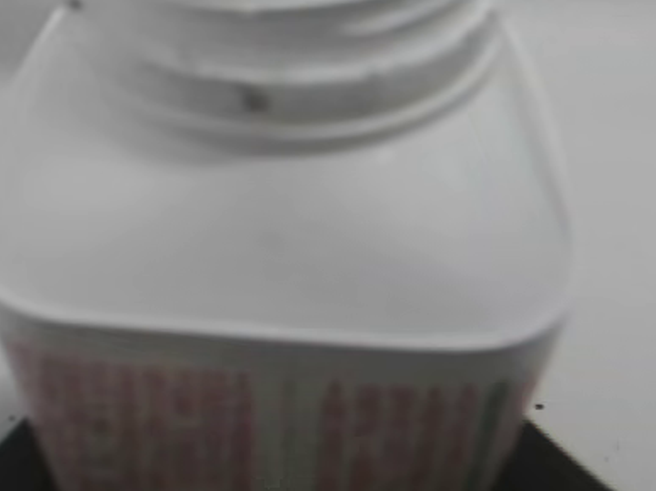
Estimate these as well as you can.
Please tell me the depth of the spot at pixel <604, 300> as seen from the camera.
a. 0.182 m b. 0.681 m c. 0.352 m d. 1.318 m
a.
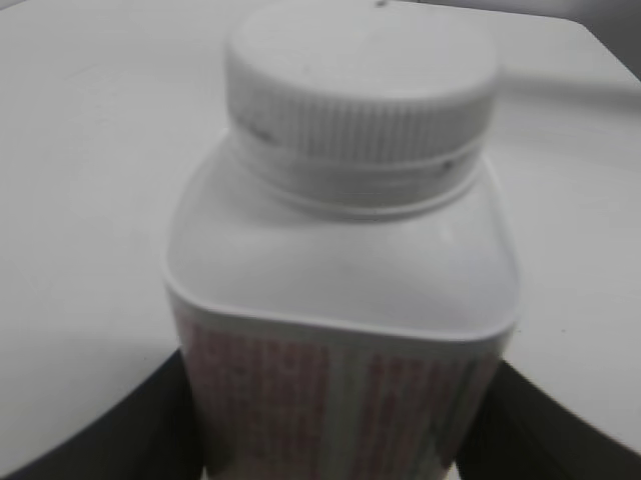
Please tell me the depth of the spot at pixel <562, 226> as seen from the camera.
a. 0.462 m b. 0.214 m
b.
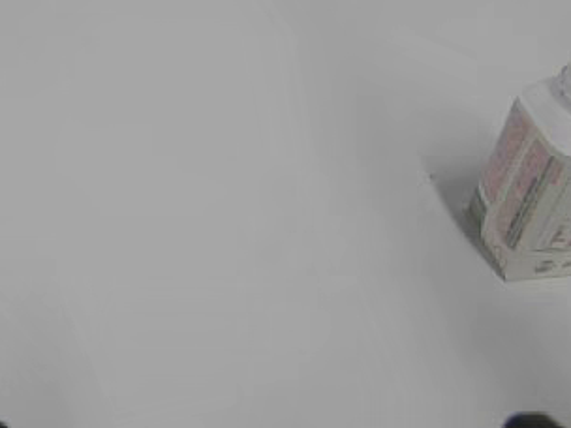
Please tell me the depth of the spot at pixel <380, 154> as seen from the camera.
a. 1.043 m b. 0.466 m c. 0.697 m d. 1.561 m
b.
